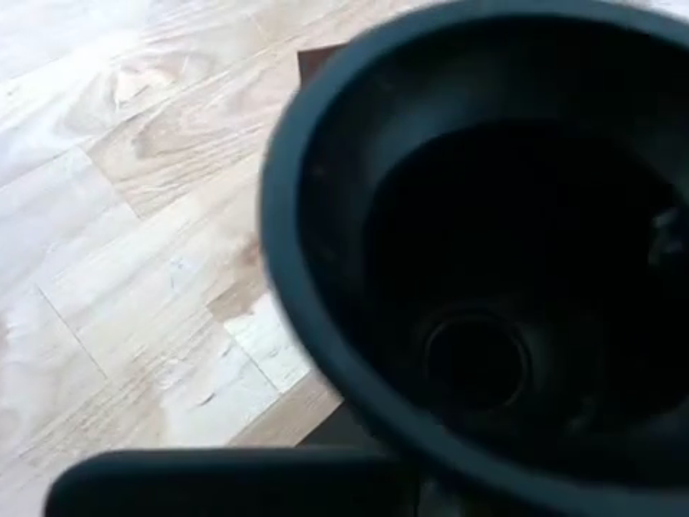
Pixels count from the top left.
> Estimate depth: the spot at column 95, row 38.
237 millimetres
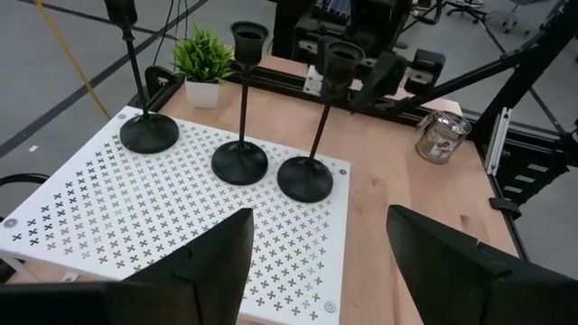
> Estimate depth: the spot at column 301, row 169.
344 millimetres
